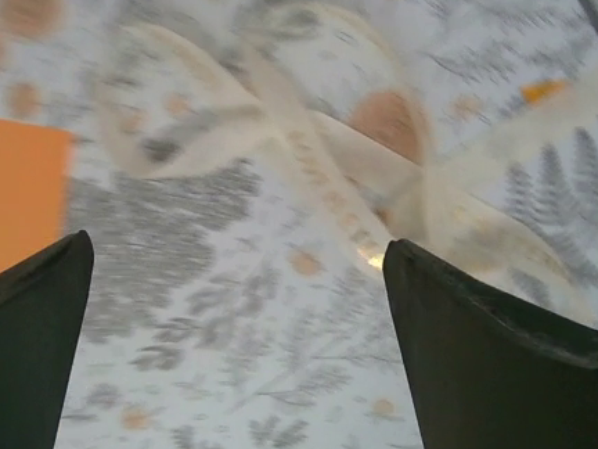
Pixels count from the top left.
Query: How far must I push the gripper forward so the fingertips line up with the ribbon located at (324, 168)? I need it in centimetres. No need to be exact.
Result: 12
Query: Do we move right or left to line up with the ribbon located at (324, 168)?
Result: right
